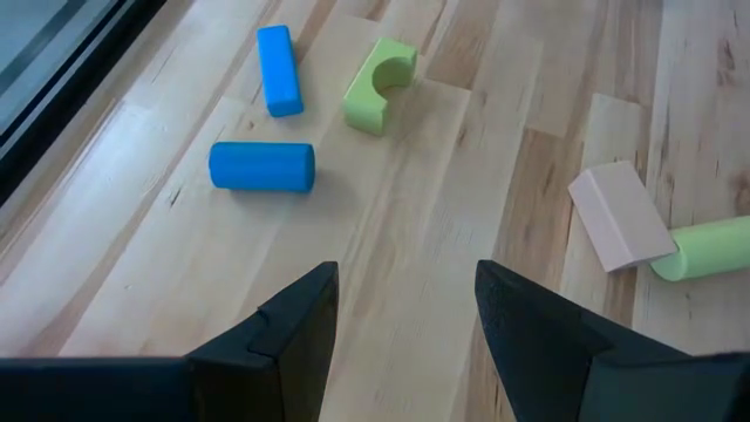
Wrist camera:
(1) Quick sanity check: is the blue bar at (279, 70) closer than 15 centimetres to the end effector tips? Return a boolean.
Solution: False
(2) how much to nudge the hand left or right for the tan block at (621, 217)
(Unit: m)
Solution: About 0.132 metres to the right.
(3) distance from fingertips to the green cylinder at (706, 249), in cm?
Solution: Distance is 20.4 centimetres.
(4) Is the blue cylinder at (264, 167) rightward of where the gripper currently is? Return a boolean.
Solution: False
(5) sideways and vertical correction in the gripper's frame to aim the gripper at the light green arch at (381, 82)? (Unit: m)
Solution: Go 0.008 metres to the left and 0.051 metres up.
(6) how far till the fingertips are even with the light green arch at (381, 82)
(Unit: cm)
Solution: Close to 19.2 centimetres.
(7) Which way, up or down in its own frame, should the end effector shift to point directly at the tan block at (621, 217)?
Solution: For pointing at the tan block at (621, 217), the required vertical shift in the gripper's frame is down.
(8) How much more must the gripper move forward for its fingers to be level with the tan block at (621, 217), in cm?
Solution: 10.9 centimetres in the pointing direction.
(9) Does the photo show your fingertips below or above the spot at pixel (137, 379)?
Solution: In the photo, the fingertips are above the spot at pixel (137, 379).
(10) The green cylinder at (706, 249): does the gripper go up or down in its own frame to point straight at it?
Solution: For pointing at the green cylinder at (706, 249), the required vertical shift in the tool frame is down.
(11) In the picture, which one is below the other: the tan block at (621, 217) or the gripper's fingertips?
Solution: In the picture, the gripper's fingertips are below the tan block at (621, 217).
